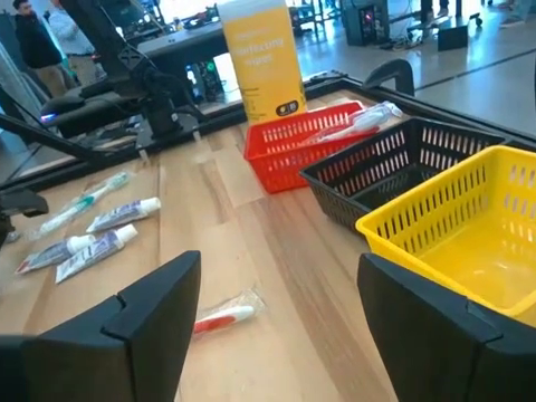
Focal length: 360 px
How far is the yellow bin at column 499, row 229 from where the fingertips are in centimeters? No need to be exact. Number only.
26
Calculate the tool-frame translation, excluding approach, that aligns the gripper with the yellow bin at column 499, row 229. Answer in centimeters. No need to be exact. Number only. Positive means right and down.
(19, 7)
